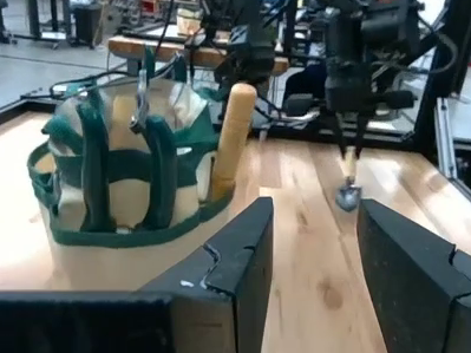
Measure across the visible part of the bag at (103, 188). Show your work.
True span ≈ 11.3 cm
Opposite edges: (38, 202), (211, 167)
Apparent span = √((211 − 38)² + (202 − 167)²) = 177 px
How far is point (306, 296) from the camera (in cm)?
33.7
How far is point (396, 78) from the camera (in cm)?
53.2
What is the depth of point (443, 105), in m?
0.696
